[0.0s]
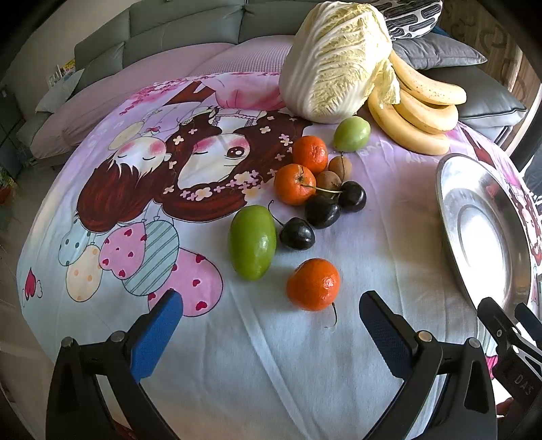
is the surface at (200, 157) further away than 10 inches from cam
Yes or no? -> No.
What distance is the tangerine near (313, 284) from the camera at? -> 4.9 inches.
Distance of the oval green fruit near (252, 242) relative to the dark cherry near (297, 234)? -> 1.4 inches.
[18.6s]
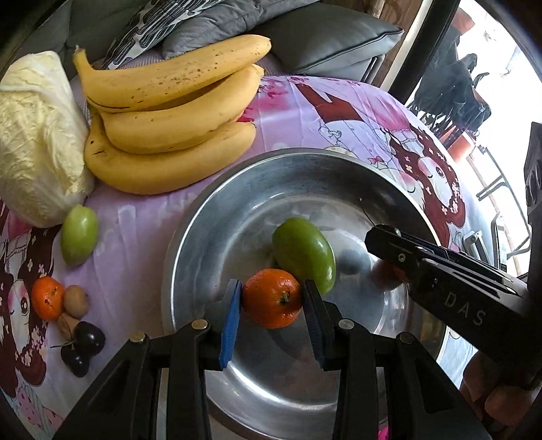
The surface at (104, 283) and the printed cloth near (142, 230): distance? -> 2.3 inches.
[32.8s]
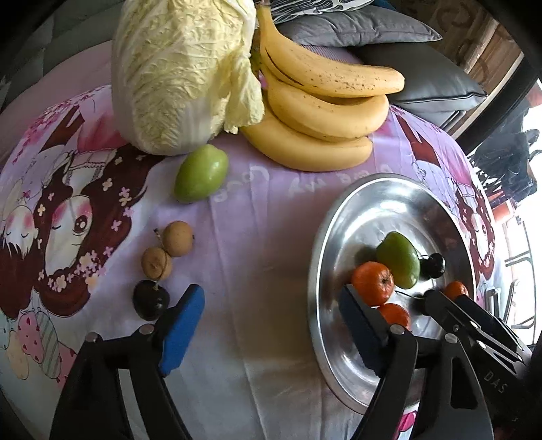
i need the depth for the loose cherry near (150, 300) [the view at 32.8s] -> 4.8 inches.
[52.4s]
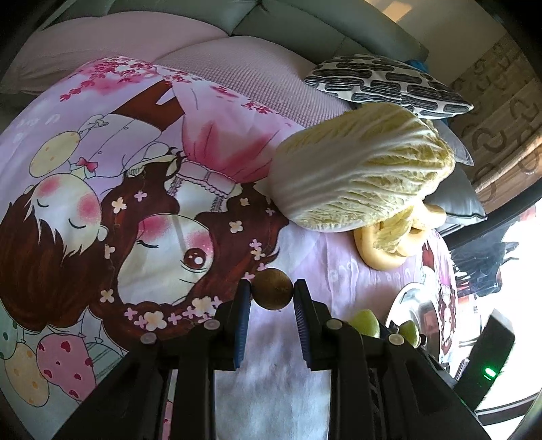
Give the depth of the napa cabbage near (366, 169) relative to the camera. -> 5.1 inches.
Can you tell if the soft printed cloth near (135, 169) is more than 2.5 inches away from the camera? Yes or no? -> Yes.
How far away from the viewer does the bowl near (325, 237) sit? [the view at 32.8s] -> 5.5 inches.
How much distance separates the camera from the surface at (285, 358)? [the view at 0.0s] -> 5.0 inches.
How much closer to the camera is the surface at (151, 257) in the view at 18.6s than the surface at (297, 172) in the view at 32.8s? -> 2.1 inches.
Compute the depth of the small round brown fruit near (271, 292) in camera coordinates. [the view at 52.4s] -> 4.5 inches.
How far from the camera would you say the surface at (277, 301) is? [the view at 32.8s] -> 6.0 inches.
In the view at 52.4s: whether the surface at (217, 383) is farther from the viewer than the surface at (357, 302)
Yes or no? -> No.
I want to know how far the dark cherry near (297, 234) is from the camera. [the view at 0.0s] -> 6.1 inches.
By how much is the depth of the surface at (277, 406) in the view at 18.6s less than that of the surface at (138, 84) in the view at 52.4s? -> 3.5 inches.
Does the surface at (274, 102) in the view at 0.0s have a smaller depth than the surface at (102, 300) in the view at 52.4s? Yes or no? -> No.
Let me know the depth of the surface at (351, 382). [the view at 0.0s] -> 4.5 inches.
